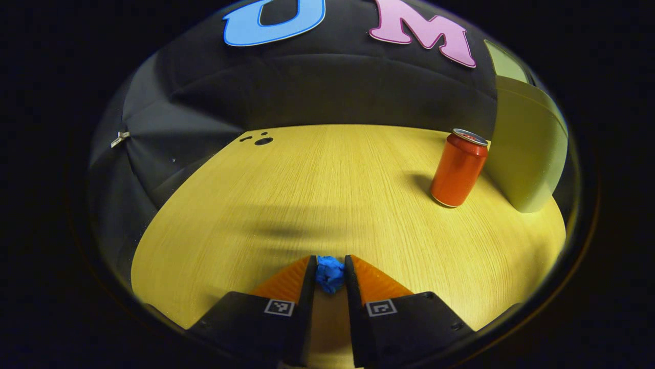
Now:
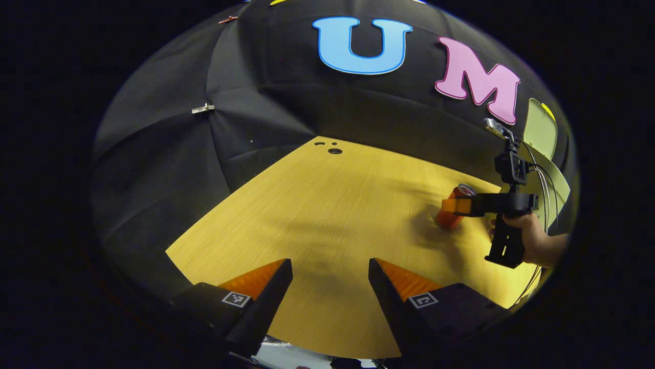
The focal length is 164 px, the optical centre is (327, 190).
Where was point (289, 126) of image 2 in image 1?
[210, 129]
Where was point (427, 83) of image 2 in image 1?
[360, 32]
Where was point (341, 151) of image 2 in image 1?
[271, 140]
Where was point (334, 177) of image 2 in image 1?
[262, 172]
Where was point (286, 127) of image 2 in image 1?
[207, 132]
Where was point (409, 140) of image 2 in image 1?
[355, 104]
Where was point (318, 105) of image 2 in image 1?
[232, 94]
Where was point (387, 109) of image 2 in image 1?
[315, 73]
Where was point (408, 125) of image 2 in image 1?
[347, 85]
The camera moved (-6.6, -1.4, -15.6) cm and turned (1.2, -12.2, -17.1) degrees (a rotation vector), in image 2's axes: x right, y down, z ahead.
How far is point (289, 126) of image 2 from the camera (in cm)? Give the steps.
Same point in image 1: (210, 129)
Lens distortion: too large to triangulate
Depth ~ 67.4 cm
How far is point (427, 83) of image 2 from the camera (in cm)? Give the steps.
Same point in image 1: (360, 32)
Lens distortion: too large to triangulate
Depth ~ 34.0 cm
